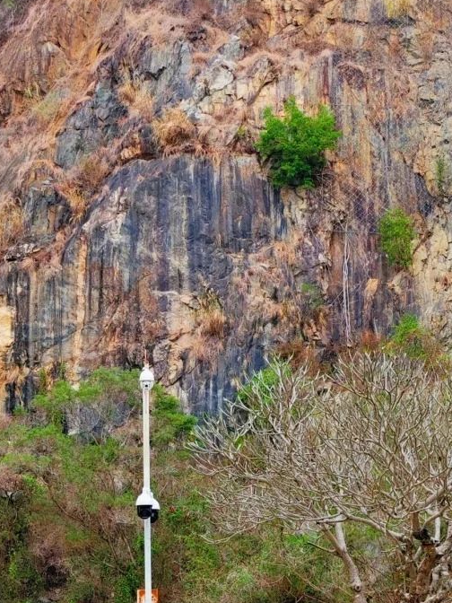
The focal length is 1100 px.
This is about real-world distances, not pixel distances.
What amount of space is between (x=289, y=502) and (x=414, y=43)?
31.0 meters

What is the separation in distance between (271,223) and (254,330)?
5.30m

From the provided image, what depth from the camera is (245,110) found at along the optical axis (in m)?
49.2

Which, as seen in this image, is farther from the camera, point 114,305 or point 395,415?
point 114,305

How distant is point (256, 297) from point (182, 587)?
15762mm

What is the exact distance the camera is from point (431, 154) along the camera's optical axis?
4696 centimetres

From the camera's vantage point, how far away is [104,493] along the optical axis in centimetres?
3342

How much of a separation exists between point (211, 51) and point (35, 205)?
424 inches

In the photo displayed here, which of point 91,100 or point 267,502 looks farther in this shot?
point 91,100

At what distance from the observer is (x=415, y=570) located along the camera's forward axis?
22987mm

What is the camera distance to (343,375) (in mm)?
29799

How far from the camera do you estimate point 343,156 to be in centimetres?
4784

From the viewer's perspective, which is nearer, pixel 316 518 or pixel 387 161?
pixel 316 518

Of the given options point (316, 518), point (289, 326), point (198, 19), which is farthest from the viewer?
point (198, 19)

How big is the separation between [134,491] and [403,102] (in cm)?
2326

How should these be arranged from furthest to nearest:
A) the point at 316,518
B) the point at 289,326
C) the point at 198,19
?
the point at 198,19 → the point at 289,326 → the point at 316,518

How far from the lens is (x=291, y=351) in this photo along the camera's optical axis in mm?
43770

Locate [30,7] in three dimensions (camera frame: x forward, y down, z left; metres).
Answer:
(59.69, -15.35, 10.22)

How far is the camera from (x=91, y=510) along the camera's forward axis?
33.4 meters

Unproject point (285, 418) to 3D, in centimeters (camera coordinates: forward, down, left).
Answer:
(2727, 292, -149)

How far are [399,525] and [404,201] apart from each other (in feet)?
80.6

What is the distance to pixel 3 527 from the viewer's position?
115 feet

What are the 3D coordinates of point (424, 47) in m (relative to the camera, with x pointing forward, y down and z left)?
(49.62, -11.23, -8.84)
